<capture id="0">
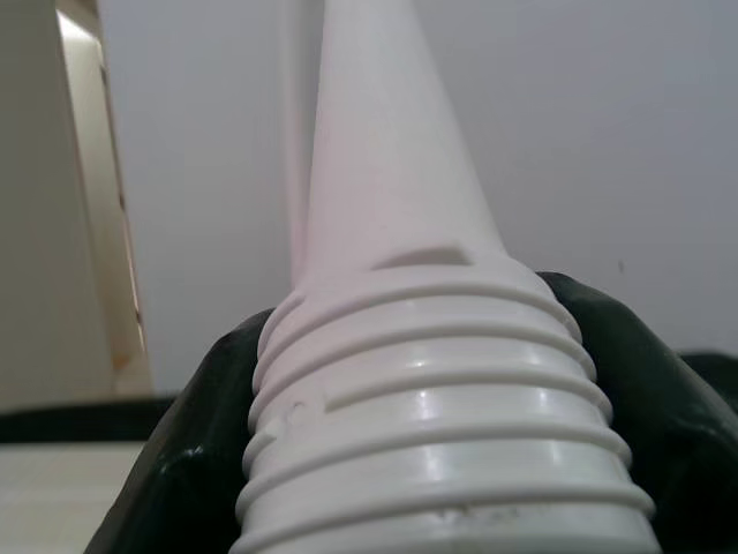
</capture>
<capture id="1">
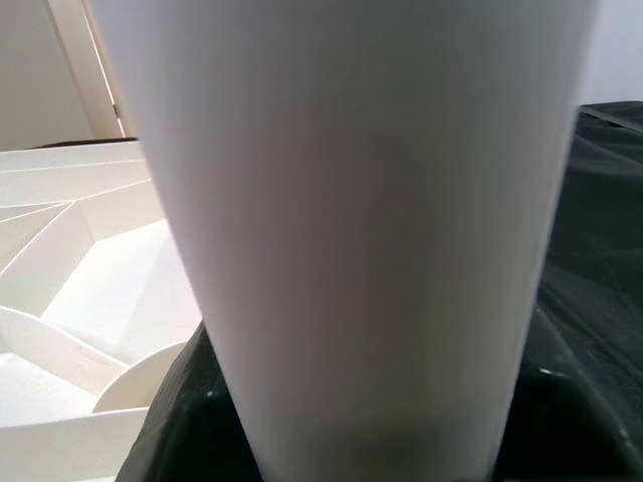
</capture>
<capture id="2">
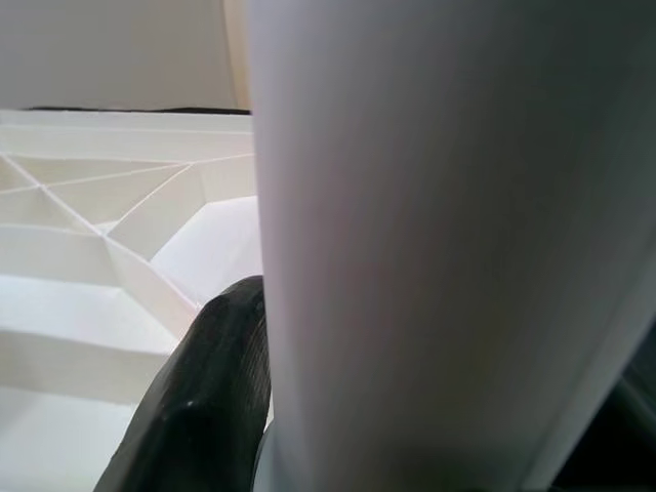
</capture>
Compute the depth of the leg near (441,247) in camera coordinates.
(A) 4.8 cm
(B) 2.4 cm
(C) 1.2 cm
(A)

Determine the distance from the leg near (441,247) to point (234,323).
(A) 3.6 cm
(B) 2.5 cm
(A)

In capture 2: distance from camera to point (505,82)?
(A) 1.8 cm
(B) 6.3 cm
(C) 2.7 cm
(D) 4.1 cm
(D)

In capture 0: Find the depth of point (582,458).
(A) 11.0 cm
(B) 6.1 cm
(B)

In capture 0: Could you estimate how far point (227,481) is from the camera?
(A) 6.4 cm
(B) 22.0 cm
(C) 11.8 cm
(A)

